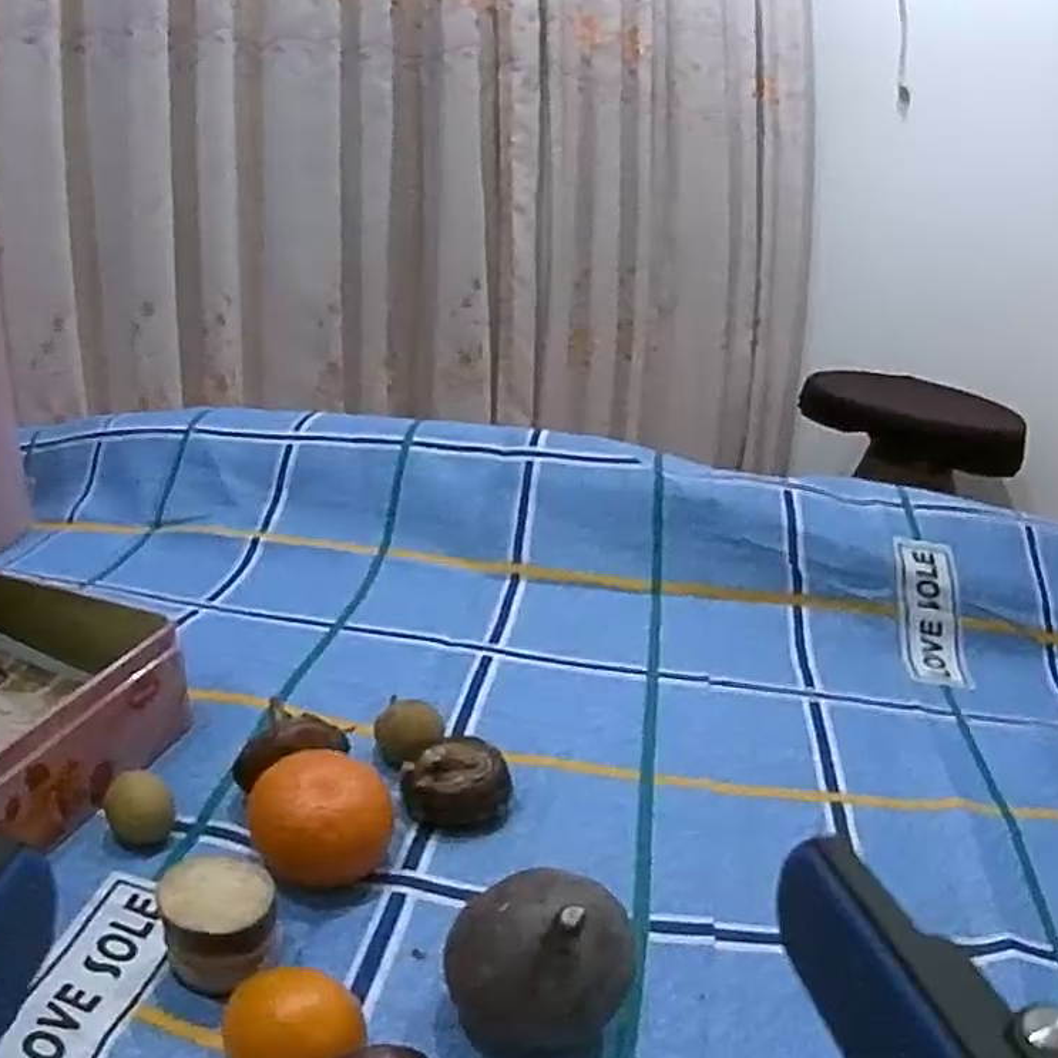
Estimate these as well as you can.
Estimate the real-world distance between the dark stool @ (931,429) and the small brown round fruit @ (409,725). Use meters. around 1.955 meters
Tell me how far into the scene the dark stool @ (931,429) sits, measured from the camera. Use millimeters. around 1776 millimeters
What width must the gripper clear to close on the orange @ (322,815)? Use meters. around 0.046 meters
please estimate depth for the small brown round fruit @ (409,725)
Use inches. around 13.0 inches
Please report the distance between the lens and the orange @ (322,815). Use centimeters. around 26.4 centimeters
